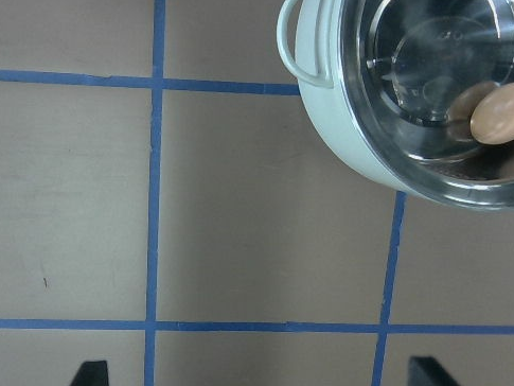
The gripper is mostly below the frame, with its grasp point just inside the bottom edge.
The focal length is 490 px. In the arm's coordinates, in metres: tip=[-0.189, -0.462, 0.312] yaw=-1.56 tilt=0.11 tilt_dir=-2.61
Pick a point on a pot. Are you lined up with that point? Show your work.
Pot: pixel (411, 21)
Spot straight below the gripper: (211, 190)
Gap right in the image: about 0.166 m
Gap up in the image: about 0.146 m
Image right, in the arm's axes = (cos(yaw), sin(yaw)) = (cos(-1.56), sin(-1.56)) = (0.011, -1.000)
Image up, in the arm's axes = (-sin(yaw), cos(yaw)) = (1.000, 0.011)
Move = gap right * image right + gap up * image up = 0.166 * (0.011, -1.000) + 0.146 * (1.000, 0.011) = (0.148, -0.164) m
New position = tip + move = (-0.189, -0.462) + (0.148, -0.164) = (-0.041, -0.626) m
Length of the move = sqrt(0.148^2 + (-0.164)^2) = 0.221 m
Lined up (within 0.02 m)? 0.221 >= 0.02, so no
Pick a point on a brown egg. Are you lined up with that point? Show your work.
Brown egg: pixel (503, 117)
Spot straight below the gripper: (211, 190)
Gap right in the image: about 0.232 m
Gap up in the image: about 0.069 m
Image right, in the arm's axes = (cos(yaw), sin(yaw)) = (cos(-1.56), sin(-1.56)) = (0.011, -1.000)
Image up, in the arm's axes = (-sin(yaw), cos(yaw)) = (1.000, 0.011)
Move = gap right * image right + gap up * image up = 0.232 * (0.011, -1.000) + 0.069 * (1.000, 0.011) = (0.072, -0.231) m
New position = tip + move = (-0.189, -0.462) + (0.072, -0.231) = (-0.117, -0.693) m
Length of the move = sqrt(0.072^2 + (-0.231)^2) = 0.242 m
Lined up (within 0.02 m)? 0.242 >= 0.02, so no
